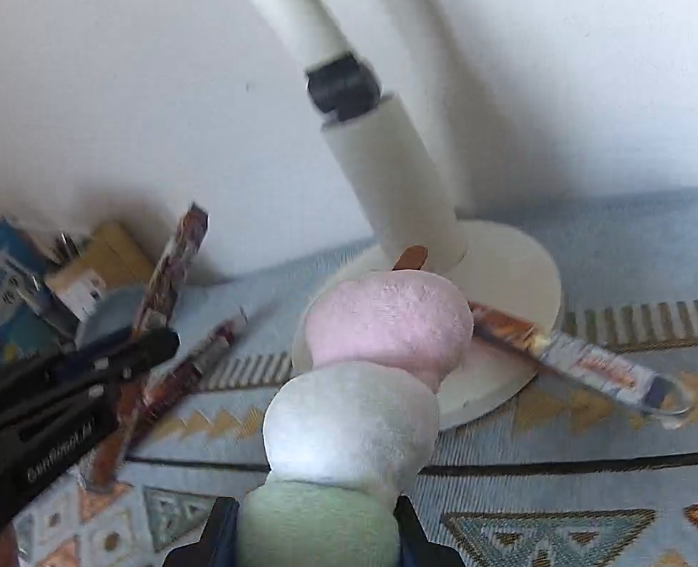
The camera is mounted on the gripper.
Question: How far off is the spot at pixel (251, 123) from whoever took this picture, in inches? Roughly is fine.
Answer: 14 in.

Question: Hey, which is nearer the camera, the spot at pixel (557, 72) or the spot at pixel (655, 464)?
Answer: The spot at pixel (655, 464).

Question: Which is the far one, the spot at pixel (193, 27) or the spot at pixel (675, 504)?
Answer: The spot at pixel (193, 27).

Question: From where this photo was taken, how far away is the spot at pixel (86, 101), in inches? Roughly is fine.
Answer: 14 in.

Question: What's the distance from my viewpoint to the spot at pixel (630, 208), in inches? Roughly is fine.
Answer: 10 in.

